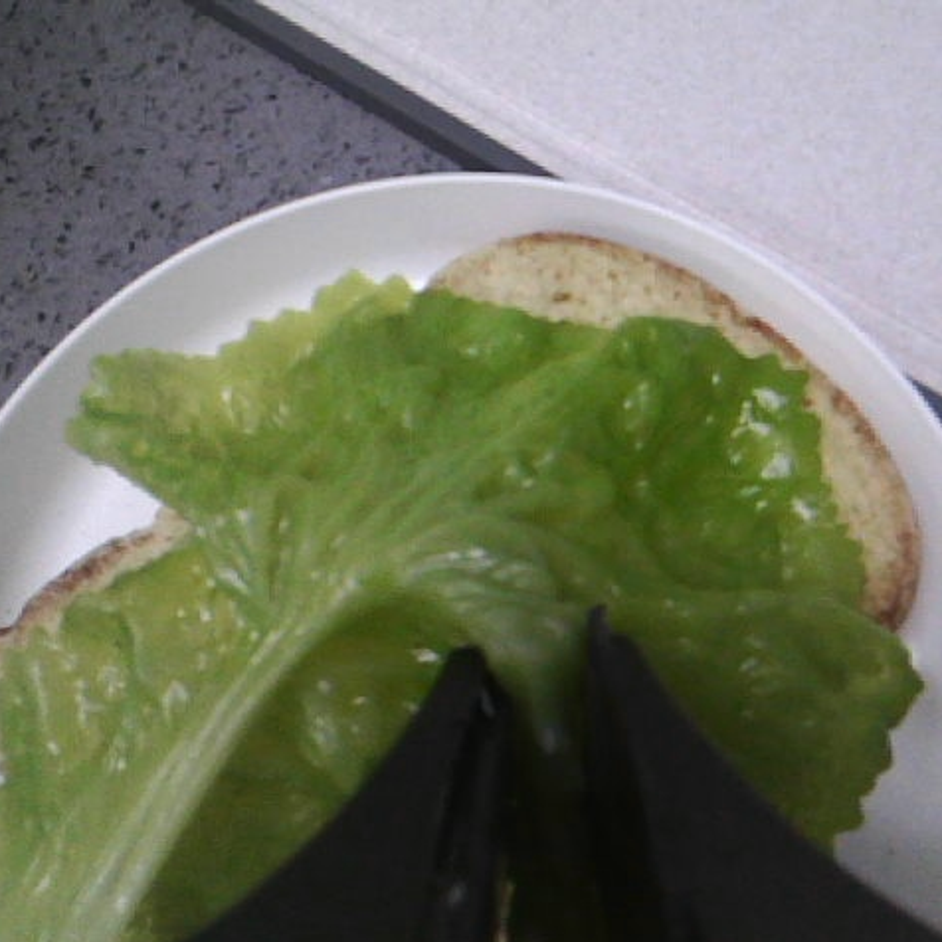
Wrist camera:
Need to move the gripper away from the crinkled green lettuce located at (x=406, y=473) — which way sideways should it go?
=> Right
Seen from the wrist camera, is moving the bread located at (x=557, y=276) toward the crinkled green lettuce located at (x=406, y=473) a move to the right or to the left?
=> Left
Given the bread located at (x=557, y=276), is the crinkled green lettuce located at (x=406, y=473) down or up from it in the picture?
=> Down
